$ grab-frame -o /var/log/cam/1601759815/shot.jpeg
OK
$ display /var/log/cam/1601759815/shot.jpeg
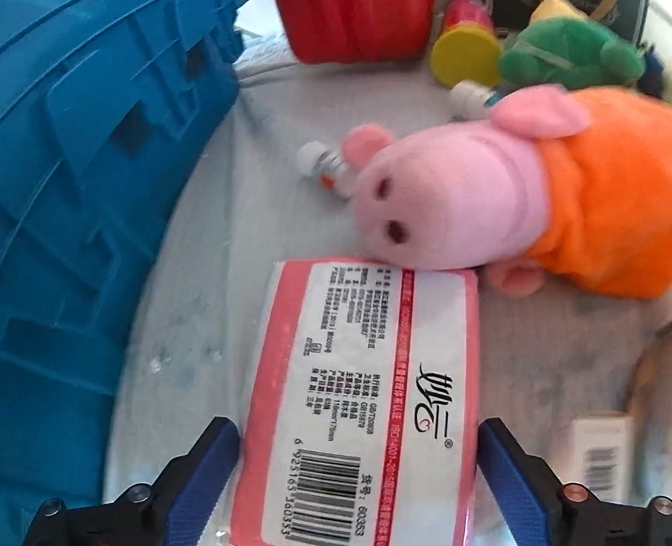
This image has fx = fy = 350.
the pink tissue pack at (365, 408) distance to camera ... 9.6 centimetres.
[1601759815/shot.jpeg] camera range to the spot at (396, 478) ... 8.3 centimetres.
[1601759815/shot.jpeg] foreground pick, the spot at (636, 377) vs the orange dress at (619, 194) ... The orange dress at (619, 194).
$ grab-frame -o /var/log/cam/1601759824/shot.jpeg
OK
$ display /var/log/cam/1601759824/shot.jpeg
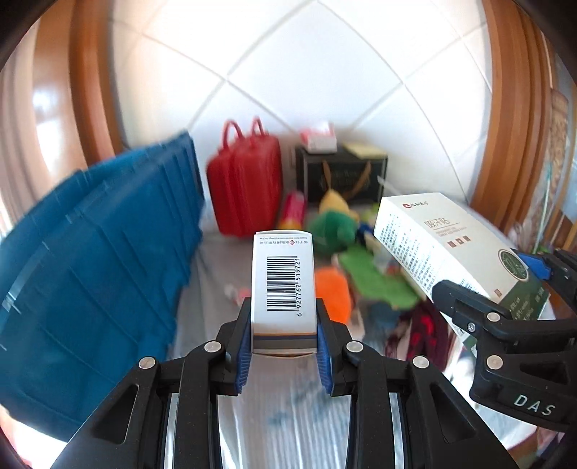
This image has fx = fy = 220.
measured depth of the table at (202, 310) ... 40.9 centimetres.
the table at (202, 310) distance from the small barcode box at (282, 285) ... 36.8 centimetres.
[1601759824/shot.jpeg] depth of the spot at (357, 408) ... 4.7 centimetres.
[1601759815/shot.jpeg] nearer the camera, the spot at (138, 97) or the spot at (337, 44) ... The spot at (138, 97).
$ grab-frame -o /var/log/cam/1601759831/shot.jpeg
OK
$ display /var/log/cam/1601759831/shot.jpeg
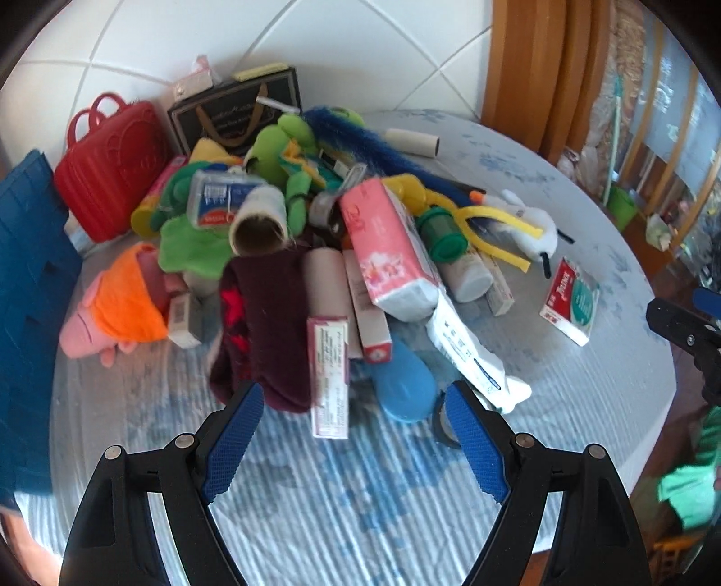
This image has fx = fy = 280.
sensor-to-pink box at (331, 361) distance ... 19.4 centimetres.
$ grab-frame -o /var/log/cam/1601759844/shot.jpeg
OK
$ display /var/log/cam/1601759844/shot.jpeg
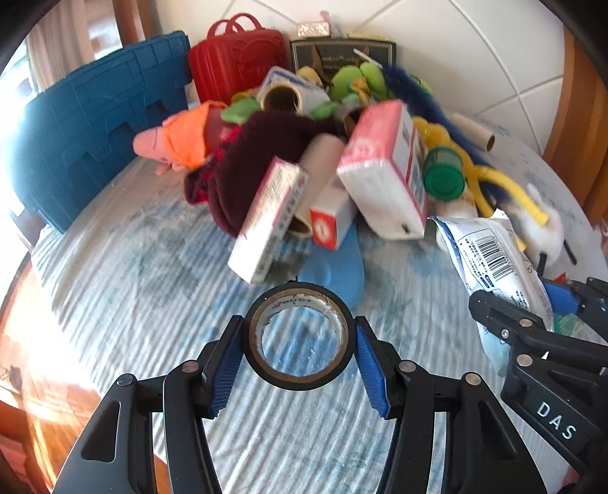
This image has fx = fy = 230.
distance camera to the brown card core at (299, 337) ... 16.7 centimetres.
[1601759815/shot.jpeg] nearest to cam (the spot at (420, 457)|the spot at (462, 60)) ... The spot at (420, 457).
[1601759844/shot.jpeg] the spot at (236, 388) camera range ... 14.6 centimetres.
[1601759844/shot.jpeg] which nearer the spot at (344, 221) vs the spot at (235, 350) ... The spot at (235, 350).
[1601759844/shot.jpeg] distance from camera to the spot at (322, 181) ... 19.3 centimetres.
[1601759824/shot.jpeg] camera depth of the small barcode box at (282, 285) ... 9.9 centimetres.
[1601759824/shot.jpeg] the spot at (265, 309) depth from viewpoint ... 9.5 centimetres.
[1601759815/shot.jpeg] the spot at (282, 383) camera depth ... 10.4 centimetres.
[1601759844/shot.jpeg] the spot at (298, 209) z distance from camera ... 18.4 centimetres.
